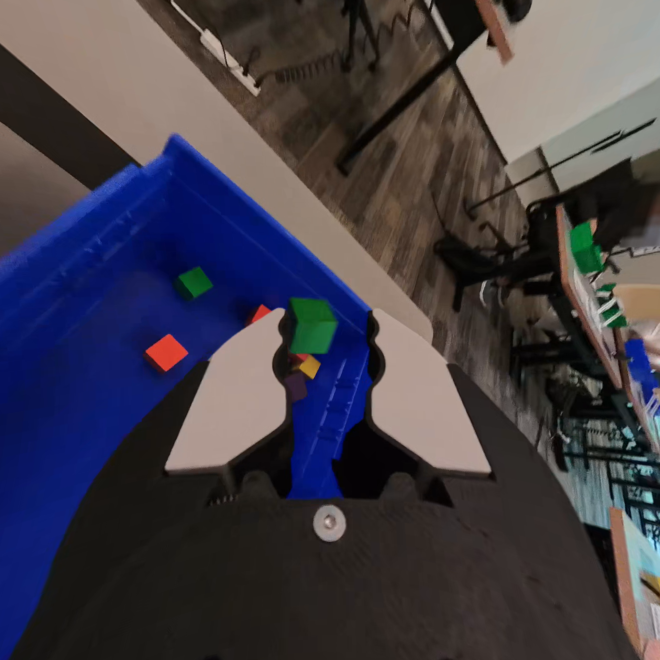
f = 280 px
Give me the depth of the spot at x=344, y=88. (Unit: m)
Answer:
1.75
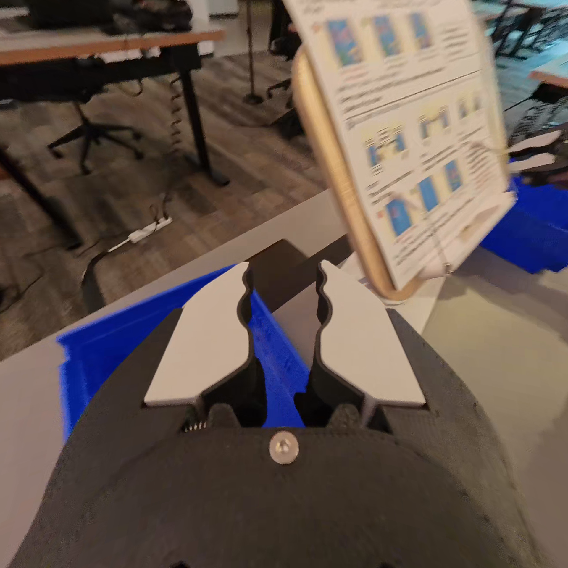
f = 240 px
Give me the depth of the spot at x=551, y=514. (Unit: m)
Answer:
0.27
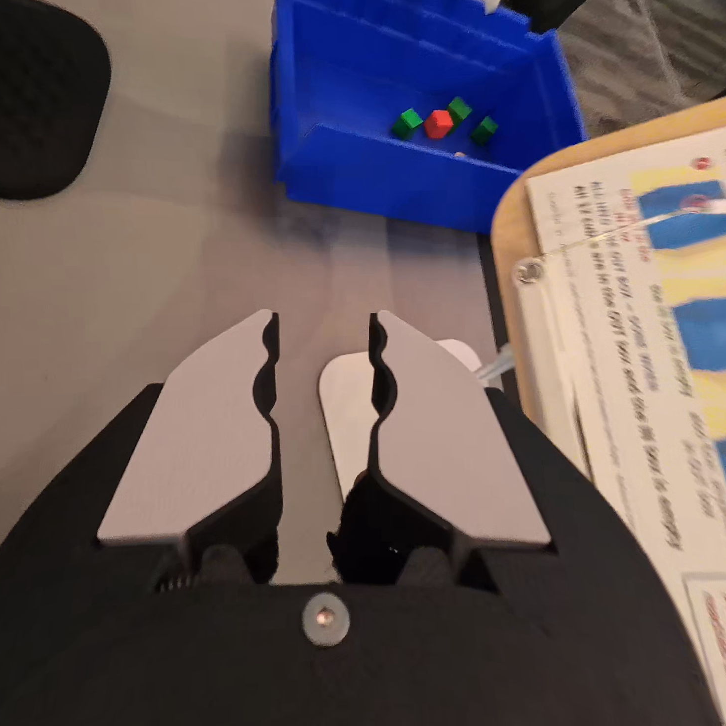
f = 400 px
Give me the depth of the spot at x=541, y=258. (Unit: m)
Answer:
0.21
